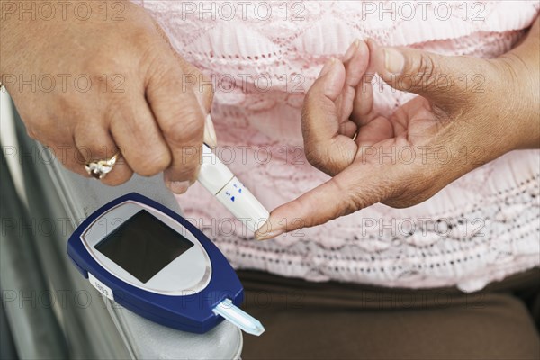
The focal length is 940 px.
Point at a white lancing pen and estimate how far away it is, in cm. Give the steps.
Pixel: (230, 191)
Opposite edges: (202, 152), (261, 225)
Size in the image = √((261 − 202)² + (225 − 152)²) = 94 px
Physical size ≈ 4.9 cm
Depth = focal length × physical size ÷ size in the image = 940 × 4.9 ÷ 94 = 49.0 cm
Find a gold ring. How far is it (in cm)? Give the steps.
Pixel: (101, 166)
Opposite edges: (88, 173), (119, 155)
Size in the image = √((119 − 88)² + (173 − 155)²) = 36 px
Physical size ≈ 1.8 cm
Depth = focal length × physical size ÷ size in the image = 940 × 1.8 ÷ 36 = 47.0 cm
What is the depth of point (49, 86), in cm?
45.2
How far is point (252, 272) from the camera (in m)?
0.622
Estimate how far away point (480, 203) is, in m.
0.590
